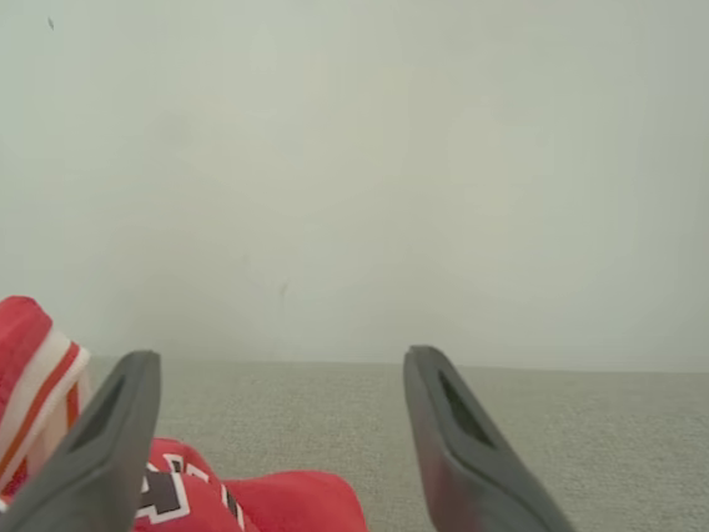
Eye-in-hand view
**i need the depth for point (104, 176)
[a] 256 centimetres [b] 55 centimetres [c] 118 centimetres**
b

**So how far away from us is point (116, 83) in this picture?
[a] 24 centimetres [b] 52 centimetres**
b

**Is it the case that point (259, 174) is closer to the camera than point (584, 500)?
[a] No [b] Yes**
a

